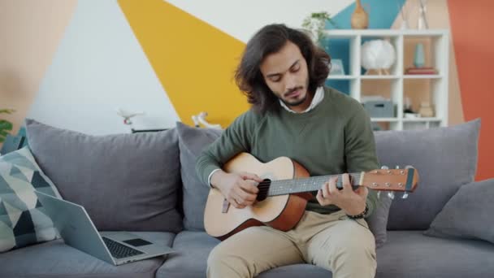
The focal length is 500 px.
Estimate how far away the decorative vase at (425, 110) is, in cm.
368.0
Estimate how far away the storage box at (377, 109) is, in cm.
364.1
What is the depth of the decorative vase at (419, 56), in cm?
371.5
